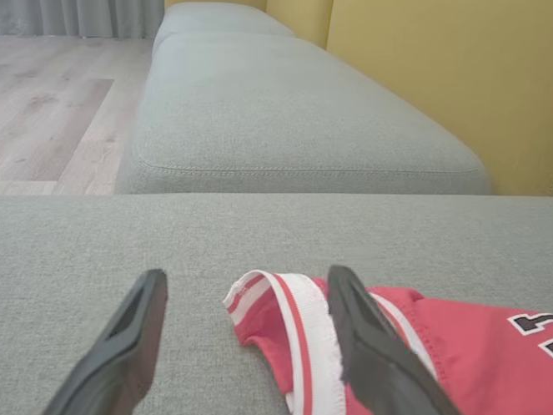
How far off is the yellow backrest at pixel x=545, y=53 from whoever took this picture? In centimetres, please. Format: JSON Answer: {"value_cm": 62.3}
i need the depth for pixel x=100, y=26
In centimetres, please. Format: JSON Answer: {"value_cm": 331.4}
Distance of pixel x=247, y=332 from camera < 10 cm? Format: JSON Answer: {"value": false}
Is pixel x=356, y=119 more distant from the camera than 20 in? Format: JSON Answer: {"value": true}
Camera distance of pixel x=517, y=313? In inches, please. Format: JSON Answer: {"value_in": 8.7}
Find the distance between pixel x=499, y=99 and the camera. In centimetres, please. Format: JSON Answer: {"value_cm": 70.2}
